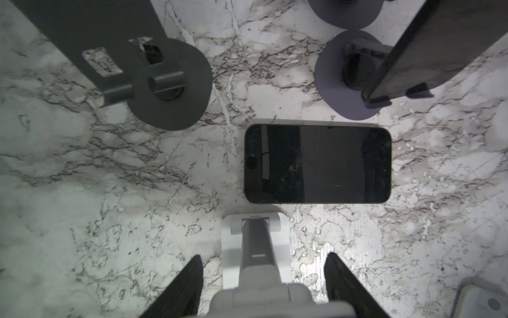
To reach the black stand @ (163, 83), which way would the phone @ (307, 163) need to slide across the image, right or left?
[A] right
[B] left
=> [B]
From the black stand @ (163, 83), is the phone @ (307, 163) down or up in the frame?
[A] down
[B] up
=> [A]
